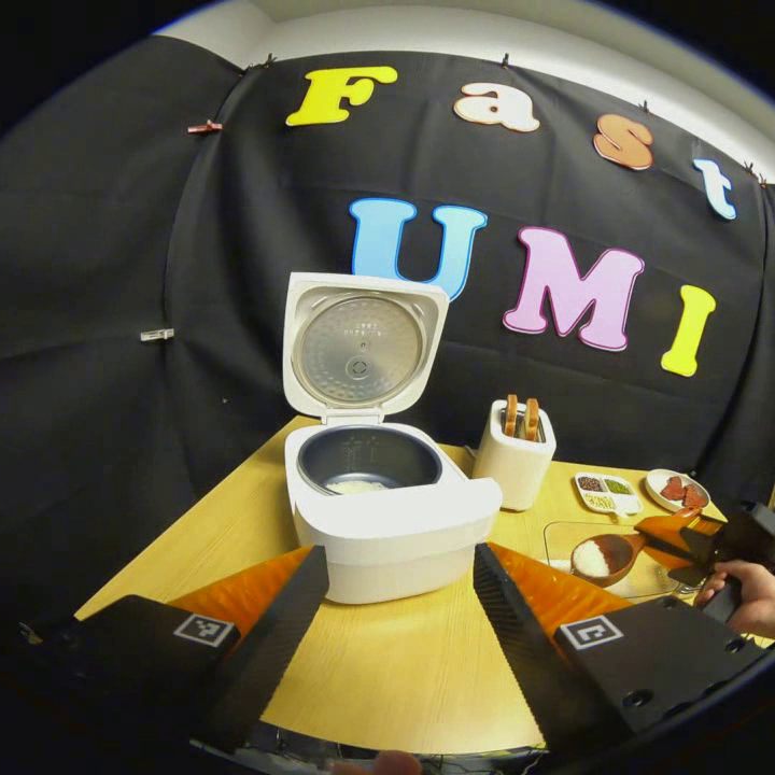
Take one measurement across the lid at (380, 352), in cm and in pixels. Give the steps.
Actual span ≈ 22.8 cm
Edges: (284, 343), (433, 357)
Span in the image = √((433 - 284)² + (357 - 343)²) = 150 px
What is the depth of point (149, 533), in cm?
77.6
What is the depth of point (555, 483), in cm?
68.9
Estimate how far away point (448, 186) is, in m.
0.684
